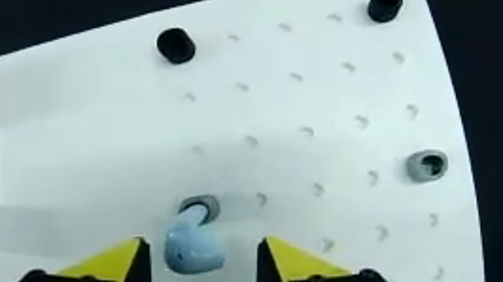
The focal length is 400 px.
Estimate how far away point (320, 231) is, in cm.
13.1
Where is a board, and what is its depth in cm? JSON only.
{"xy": [277, 84], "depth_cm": 14.6}
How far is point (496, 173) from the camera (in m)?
0.125
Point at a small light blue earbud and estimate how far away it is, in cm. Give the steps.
Pixel: (195, 243)
Edges: (163, 259), (214, 233)
Size in the image = sqrt((214 - 163)**2 + (259 - 233)**2) = 57 px
True size ~ 1.6 cm
Distance = focal length * true size / size in the image = 400 * 1.6 / 57 = 11.2 cm
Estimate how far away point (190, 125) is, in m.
0.149
